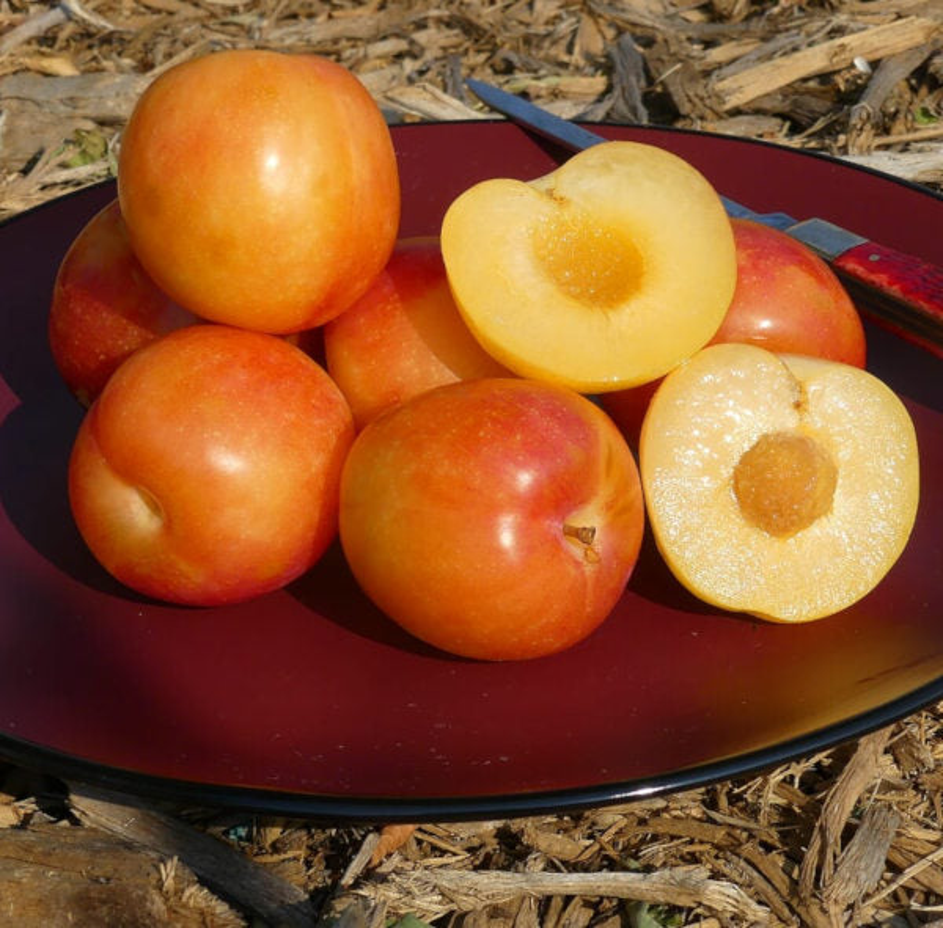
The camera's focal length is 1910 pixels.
**Determine whether the orange-red fruit near [494, 517] is narrower than 2.1 cm. Return JSON.**
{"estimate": false}

